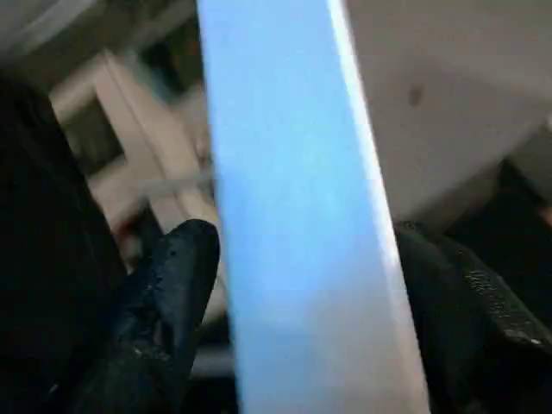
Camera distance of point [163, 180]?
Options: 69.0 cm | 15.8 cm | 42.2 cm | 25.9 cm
69.0 cm
